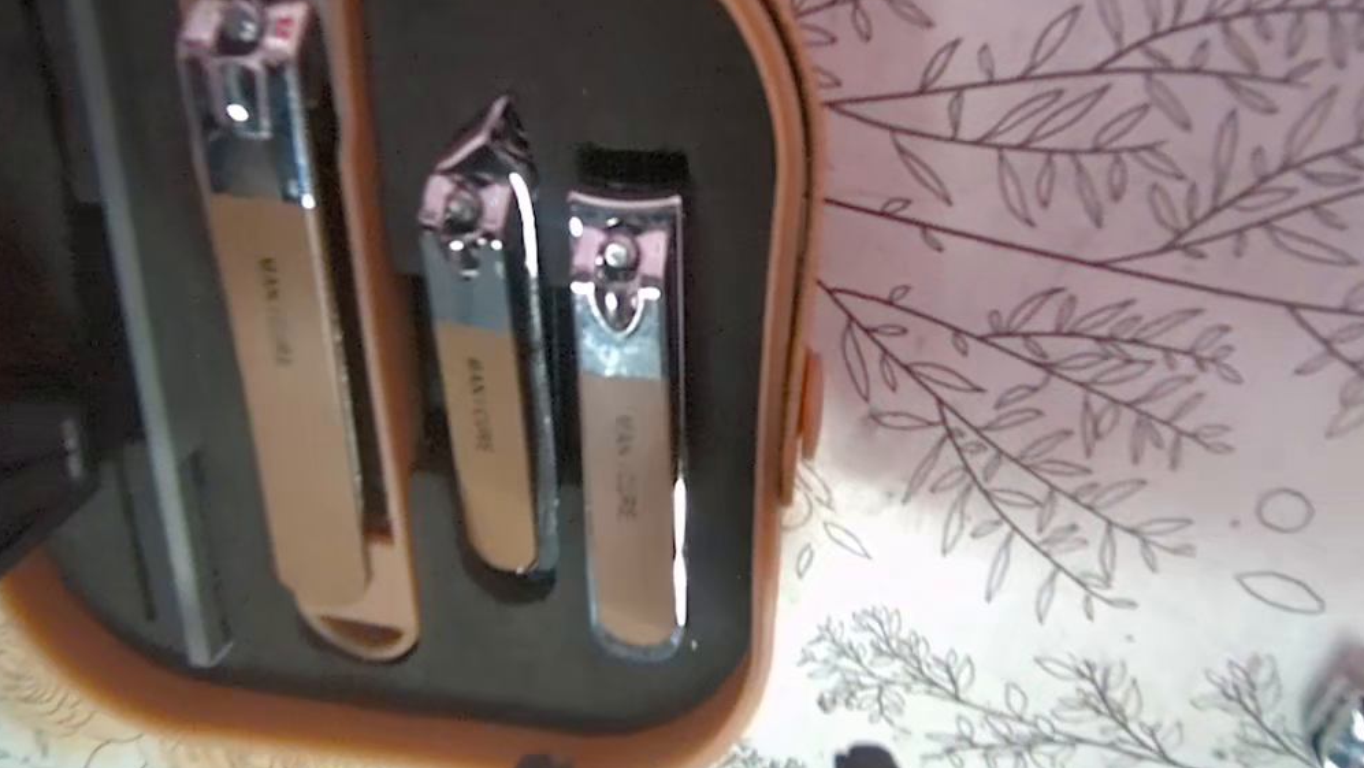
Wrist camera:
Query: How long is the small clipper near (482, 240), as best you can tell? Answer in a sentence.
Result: It measures roughly 5 centimetres.
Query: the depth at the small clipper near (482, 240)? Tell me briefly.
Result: 10 centimetres.
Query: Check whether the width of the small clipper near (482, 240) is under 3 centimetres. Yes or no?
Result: Yes
